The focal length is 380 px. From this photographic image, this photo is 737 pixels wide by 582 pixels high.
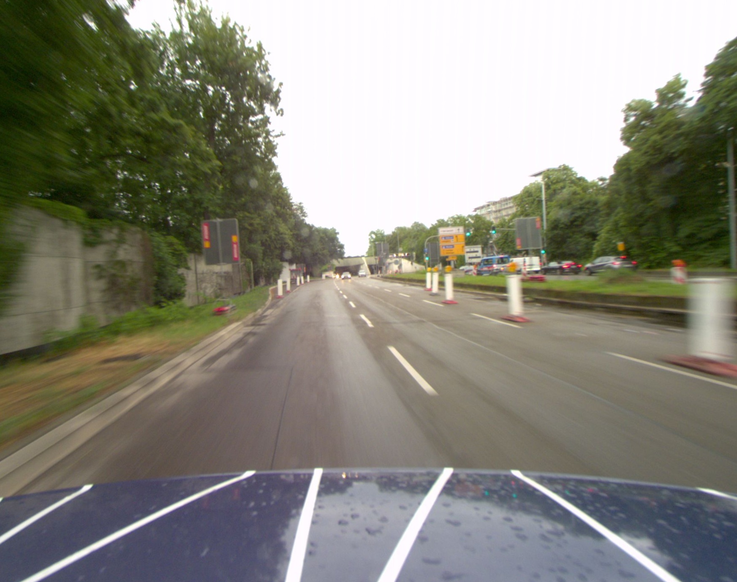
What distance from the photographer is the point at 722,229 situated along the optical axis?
34484mm

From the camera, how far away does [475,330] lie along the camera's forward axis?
35.1 feet

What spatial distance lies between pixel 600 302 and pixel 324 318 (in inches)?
361

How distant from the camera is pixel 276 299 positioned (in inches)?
958

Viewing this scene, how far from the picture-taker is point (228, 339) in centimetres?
954

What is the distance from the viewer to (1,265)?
4.89m

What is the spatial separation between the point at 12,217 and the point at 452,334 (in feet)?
30.4

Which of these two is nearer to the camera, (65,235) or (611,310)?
(65,235)

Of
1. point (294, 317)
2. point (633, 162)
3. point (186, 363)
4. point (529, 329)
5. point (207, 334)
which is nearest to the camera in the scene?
point (186, 363)

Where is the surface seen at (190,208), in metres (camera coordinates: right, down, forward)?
(-12.98, -5.92, 26.10)

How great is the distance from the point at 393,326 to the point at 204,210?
66.6ft

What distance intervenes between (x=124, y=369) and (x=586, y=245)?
53371 millimetres

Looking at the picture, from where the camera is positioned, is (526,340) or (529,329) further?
(529,329)

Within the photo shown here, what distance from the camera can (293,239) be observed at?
2954 inches

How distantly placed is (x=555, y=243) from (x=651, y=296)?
45.2 meters

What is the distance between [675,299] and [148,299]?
18.3m

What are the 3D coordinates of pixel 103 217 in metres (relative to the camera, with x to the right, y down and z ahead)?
(-10.82, -2.98, 14.21)

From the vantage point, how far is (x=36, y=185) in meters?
5.58

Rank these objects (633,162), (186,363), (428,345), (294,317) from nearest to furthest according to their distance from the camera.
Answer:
(186,363), (428,345), (294,317), (633,162)

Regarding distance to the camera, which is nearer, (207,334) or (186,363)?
(186,363)

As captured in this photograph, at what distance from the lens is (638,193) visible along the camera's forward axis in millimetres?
37352

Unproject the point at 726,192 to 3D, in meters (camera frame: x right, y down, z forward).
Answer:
(31.04, -8.83, 38.21)

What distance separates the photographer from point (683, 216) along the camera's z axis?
121 ft
